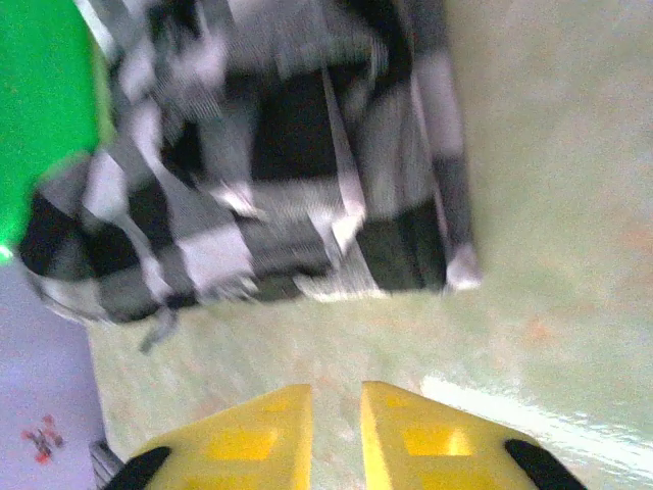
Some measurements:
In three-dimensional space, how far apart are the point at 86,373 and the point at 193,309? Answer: 16.2 inches.
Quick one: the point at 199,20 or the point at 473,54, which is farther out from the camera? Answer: The point at 199,20.
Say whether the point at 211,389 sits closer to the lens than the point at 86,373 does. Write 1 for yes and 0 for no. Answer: 1
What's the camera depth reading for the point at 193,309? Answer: 12.8 inches.
